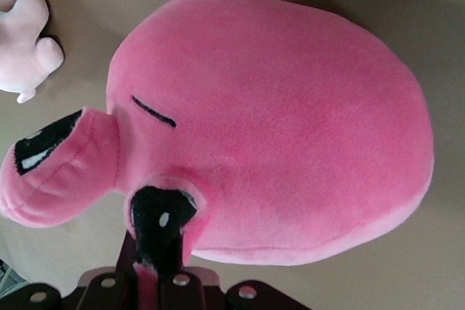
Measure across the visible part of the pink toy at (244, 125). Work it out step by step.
True span ≈ 18.5 cm
Endpoints: (61, 120), (431, 132)
Span in the image = √((431 − 61)² + (132 − 120)²) = 370 px
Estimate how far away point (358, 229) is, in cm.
18.0
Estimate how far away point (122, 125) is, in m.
0.189
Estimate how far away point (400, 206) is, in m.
0.187
